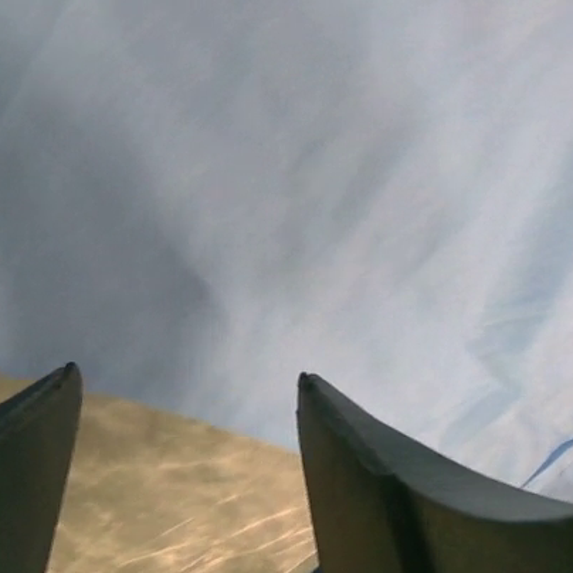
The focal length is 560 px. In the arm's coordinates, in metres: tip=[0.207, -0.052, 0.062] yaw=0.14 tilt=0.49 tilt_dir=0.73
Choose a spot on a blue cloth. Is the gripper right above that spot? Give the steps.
Blue cloth: pixel (206, 187)
Where the gripper would land: (129, 282)
Gap right in the picture ≈ 0.028 m
Gap up in the picture ≈ 0.030 m
Picture right, in the arm's axes = (cos(yaw), sin(yaw)) = (cos(0.14), sin(0.14)) = (0.990, 0.140)
Picture up, in the arm's axes = (-sin(yaw), cos(yaw)) = (-0.140, 0.990)
Move = gap right × picture right + gap up × picture up = 0.028 × (0.990, 0.140) + 0.030 × (-0.140, 0.990) = (0.024, 0.034) m
Target = tip + move = (0.207, -0.052) + (0.024, 0.034) = (0.231, -0.018) m
Length of the move = √(0.024² + 0.034²) = 0.042 m
Lined up (within 0.02 m)? 0.042 ≥ 0.02, so no
